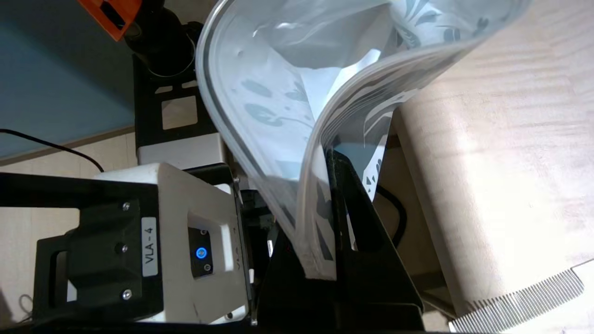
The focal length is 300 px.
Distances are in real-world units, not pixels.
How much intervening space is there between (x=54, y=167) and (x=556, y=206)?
5.149ft

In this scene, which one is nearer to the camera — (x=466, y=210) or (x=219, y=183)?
(x=466, y=210)

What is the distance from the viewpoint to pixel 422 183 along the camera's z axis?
288 mm

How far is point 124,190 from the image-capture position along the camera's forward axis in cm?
21.1

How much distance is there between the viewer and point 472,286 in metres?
0.24

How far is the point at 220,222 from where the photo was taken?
1.277 feet

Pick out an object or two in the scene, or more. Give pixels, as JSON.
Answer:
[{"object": "bag", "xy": [278, 92]}]

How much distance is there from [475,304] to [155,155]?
0.47 meters

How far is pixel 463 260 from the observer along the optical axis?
250mm

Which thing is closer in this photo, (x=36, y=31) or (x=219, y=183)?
(x=219, y=183)

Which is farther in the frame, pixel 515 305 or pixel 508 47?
pixel 508 47

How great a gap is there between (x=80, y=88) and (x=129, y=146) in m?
0.33

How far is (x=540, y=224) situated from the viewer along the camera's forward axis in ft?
0.77

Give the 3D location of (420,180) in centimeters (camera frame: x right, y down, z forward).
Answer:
(11.9, 1.5, 29.1)

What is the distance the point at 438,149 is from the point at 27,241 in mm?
1519

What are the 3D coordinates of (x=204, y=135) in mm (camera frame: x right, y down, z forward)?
(-153, -48, 490)

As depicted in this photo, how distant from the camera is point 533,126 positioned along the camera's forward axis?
0.834 ft

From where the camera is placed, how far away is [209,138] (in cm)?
48.7
